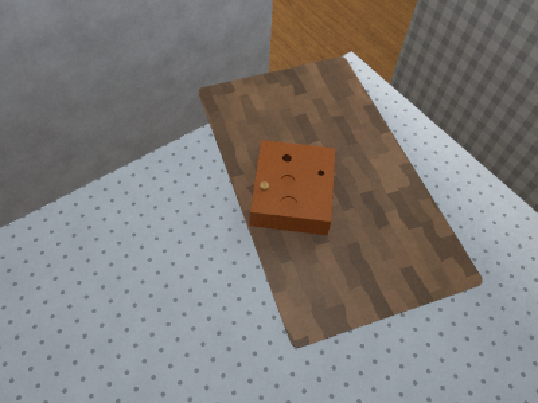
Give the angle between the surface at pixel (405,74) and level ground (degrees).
about 90°
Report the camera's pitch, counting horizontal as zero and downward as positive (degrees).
about 58°
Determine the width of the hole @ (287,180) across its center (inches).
about 1 inch
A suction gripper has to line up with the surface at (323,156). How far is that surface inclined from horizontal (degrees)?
about 0°
